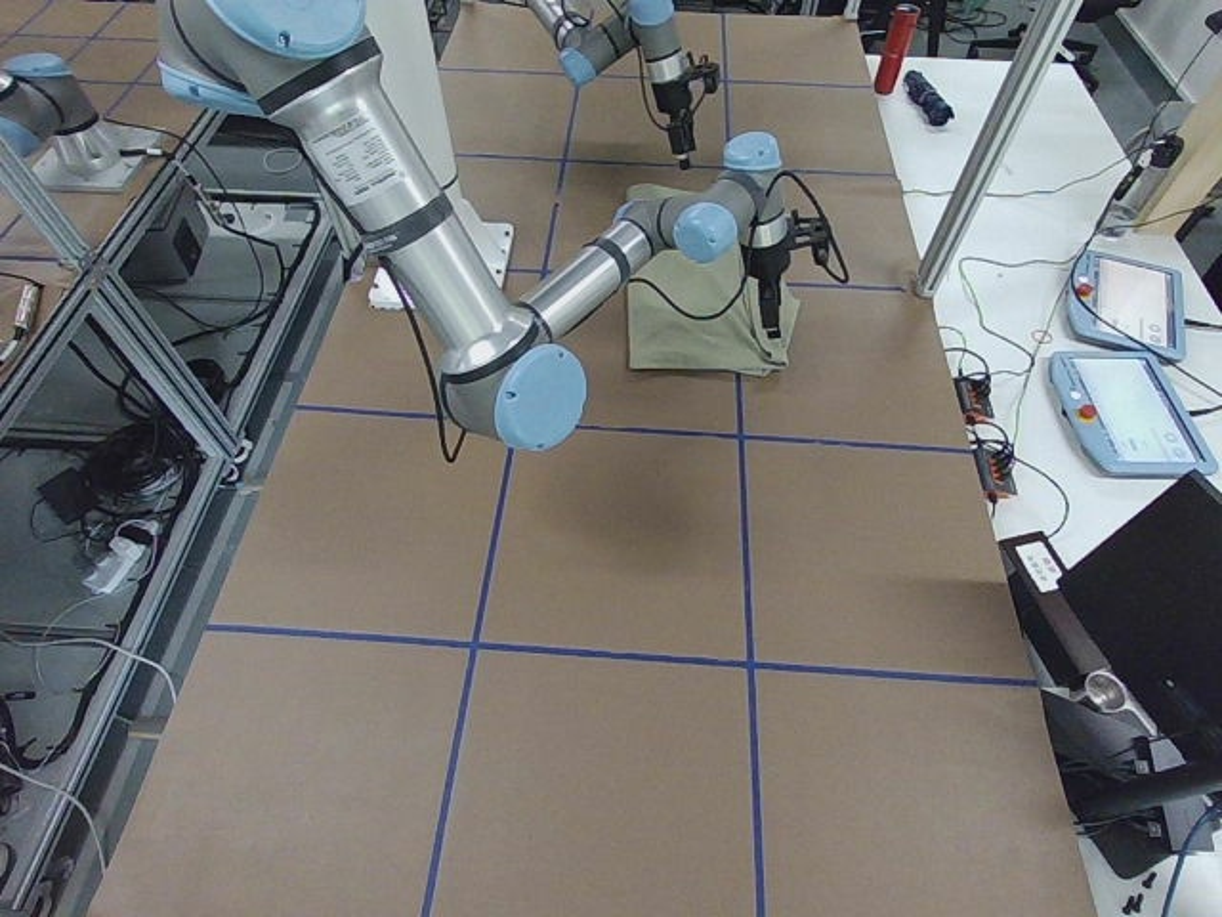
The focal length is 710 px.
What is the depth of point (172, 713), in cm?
97.0
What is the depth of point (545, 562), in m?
1.099
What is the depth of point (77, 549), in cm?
190.1
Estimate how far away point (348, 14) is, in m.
0.556
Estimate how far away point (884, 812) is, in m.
0.898
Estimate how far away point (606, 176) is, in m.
1.688
